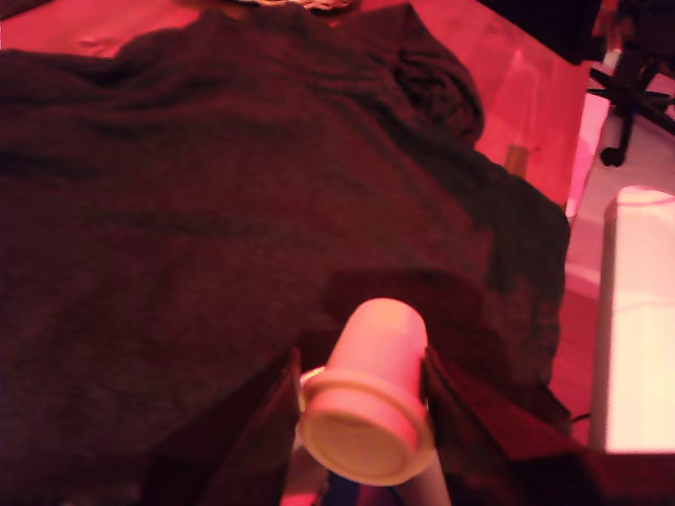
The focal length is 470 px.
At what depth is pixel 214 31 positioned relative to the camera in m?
0.368

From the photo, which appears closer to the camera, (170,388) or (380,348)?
(380,348)

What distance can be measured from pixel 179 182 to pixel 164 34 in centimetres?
13.4

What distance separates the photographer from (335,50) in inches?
14.20

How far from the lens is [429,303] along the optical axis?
0.286m

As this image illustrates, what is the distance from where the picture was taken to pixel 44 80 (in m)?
0.329

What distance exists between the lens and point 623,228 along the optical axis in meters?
0.353

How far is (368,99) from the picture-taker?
350 millimetres

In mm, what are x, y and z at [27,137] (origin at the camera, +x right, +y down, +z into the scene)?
(-194, -74, 297)

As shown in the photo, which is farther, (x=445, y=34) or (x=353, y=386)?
(x=445, y=34)

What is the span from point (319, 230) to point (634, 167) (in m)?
2.008

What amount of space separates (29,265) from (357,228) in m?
0.189

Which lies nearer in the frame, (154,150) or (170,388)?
(170,388)

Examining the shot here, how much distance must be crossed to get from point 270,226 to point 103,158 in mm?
115

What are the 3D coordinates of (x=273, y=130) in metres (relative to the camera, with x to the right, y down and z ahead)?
(-0.047, -0.088, 0.331)

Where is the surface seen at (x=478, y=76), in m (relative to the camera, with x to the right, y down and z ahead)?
(0.141, -0.185, 0.488)

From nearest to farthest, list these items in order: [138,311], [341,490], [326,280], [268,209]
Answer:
[341,490] < [138,311] < [326,280] < [268,209]

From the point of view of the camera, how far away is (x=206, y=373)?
23.8 cm

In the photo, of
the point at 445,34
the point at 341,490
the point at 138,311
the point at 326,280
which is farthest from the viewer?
the point at 445,34

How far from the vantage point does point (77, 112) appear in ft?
1.012

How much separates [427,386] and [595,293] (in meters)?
0.265

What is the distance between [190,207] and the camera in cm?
30.0

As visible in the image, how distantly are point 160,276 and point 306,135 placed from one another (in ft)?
0.457
